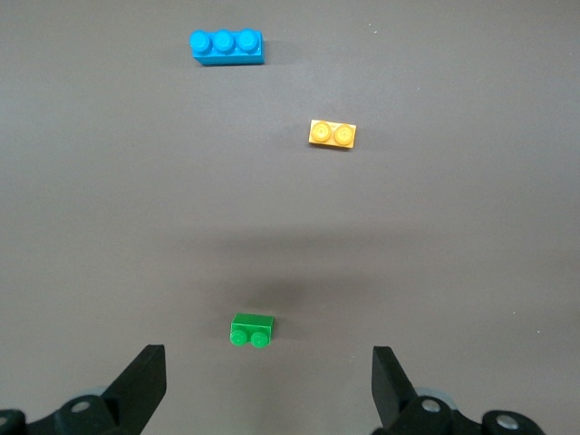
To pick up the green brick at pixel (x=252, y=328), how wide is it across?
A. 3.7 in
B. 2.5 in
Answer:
B. 2.5 in
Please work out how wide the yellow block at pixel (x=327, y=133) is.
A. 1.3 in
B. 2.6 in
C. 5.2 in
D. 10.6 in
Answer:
A. 1.3 in
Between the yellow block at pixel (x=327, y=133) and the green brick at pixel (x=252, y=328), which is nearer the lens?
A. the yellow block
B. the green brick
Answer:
A. the yellow block
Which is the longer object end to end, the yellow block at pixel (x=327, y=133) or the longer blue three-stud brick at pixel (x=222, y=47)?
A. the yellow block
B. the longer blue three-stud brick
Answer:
B. the longer blue three-stud brick
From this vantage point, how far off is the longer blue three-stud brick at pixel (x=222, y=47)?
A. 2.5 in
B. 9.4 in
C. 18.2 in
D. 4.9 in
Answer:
C. 18.2 in
